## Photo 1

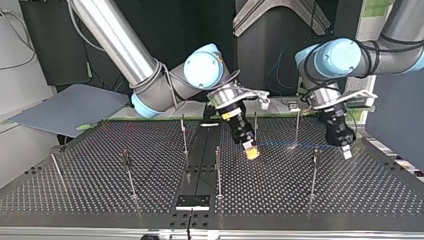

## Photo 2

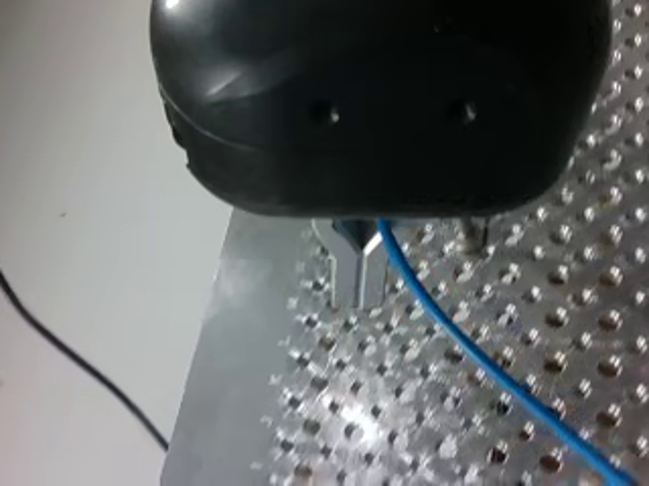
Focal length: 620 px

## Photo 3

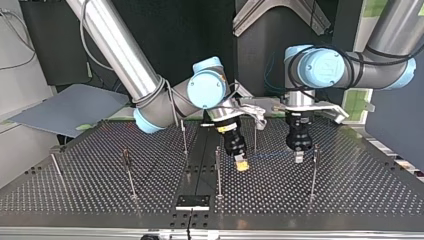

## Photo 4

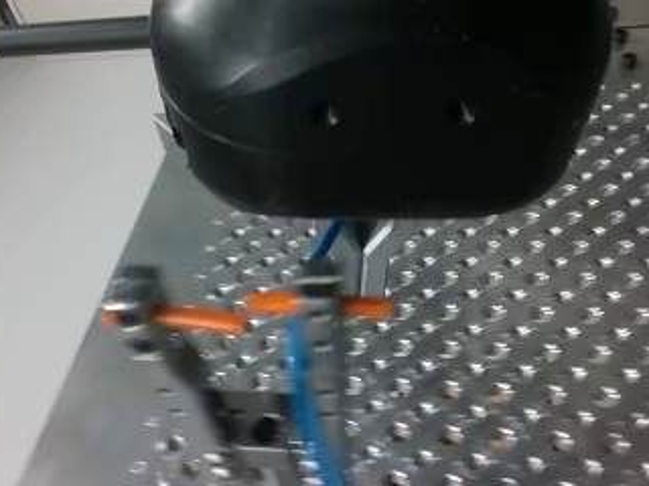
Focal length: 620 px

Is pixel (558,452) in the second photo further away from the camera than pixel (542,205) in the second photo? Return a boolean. false
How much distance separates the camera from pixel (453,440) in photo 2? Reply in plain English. Approximately 25.7 centimetres.
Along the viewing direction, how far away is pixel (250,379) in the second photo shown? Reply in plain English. The camera is 30.1 centimetres from pixel (250,379) in the second photo shown.
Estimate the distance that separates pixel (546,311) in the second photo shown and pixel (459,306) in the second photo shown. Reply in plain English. Just about 3.7 centimetres.
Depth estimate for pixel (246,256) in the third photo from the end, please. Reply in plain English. Roughly 33.5 centimetres from the viewpoint.
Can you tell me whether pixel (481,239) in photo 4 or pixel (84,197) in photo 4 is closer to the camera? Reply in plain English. It's pixel (481,239) in photo 4.
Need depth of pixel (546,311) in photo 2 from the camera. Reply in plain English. About 26.8 centimetres from the camera.
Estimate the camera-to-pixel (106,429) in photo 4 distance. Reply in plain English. Close to 26.3 centimetres.
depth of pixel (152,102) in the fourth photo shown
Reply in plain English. It's roughly 172.2 centimetres from the lens.
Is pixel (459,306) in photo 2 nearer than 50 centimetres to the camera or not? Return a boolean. true
